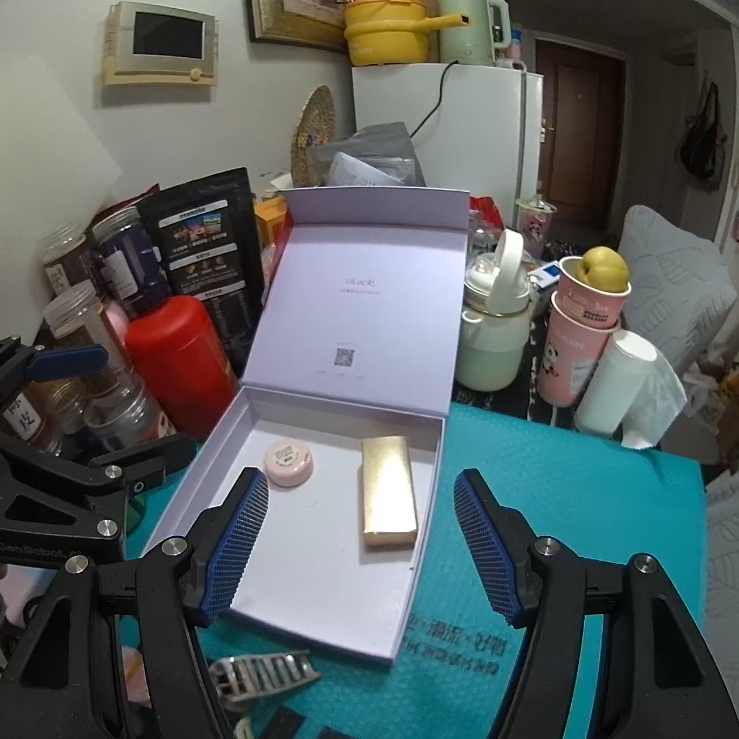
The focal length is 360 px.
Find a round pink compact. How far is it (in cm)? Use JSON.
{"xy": [288, 460], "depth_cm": 34.7}
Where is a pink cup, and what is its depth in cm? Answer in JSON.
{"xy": [574, 346], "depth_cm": 34.3}
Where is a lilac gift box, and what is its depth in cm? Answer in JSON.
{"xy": [354, 352], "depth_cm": 36.7}
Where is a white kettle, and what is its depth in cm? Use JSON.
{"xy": [500, 291], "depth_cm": 33.3}
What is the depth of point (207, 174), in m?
0.538
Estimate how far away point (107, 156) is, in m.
0.317
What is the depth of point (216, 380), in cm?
37.5
